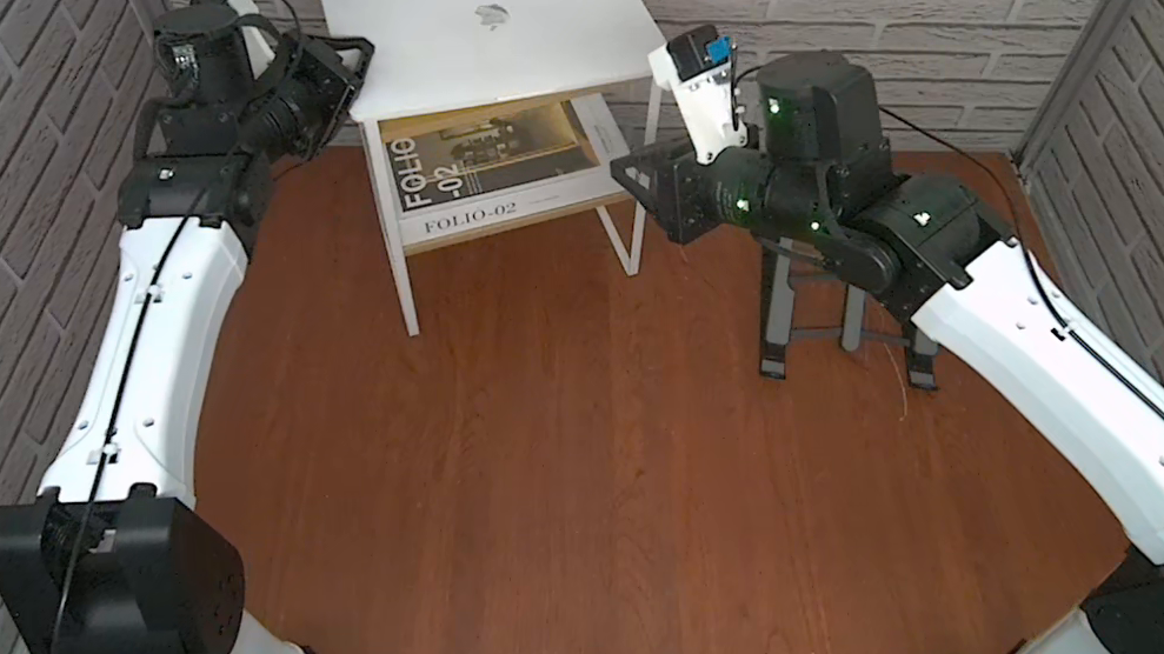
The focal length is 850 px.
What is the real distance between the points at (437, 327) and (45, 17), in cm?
52.9
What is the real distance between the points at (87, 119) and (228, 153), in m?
0.482
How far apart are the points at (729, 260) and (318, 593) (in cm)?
62.0
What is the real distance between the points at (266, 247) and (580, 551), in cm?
57.1
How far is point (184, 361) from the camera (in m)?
0.481
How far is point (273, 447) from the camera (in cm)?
94.4
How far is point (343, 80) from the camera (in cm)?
66.4
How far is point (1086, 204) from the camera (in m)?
1.146
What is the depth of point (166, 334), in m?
0.482
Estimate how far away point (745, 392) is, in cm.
99.1
